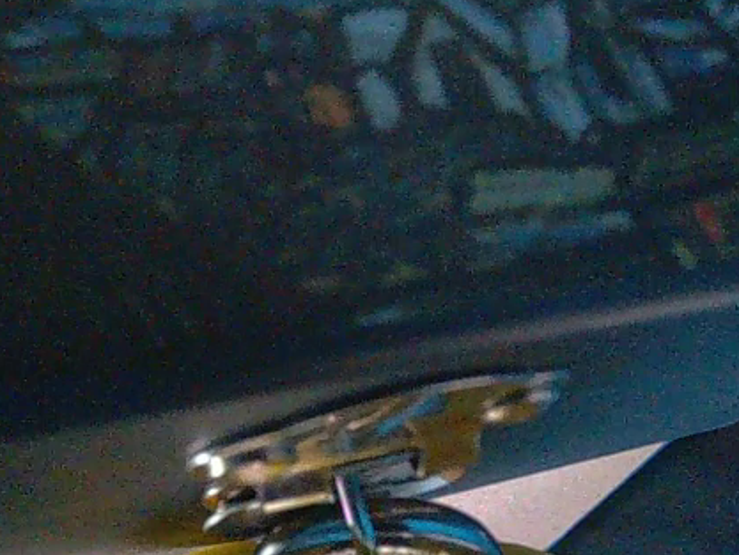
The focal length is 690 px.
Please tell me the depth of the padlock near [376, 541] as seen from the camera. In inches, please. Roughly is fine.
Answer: around 3 in
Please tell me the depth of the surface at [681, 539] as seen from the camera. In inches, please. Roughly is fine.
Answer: around 26 in
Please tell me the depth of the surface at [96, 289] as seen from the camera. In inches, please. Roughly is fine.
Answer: around 2 in
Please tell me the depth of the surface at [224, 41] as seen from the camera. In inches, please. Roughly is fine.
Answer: around 2 in
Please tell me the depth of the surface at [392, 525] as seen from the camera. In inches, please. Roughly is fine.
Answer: around 3 in
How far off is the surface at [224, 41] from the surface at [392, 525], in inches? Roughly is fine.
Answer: around 2 in
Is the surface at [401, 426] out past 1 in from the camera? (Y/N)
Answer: Y
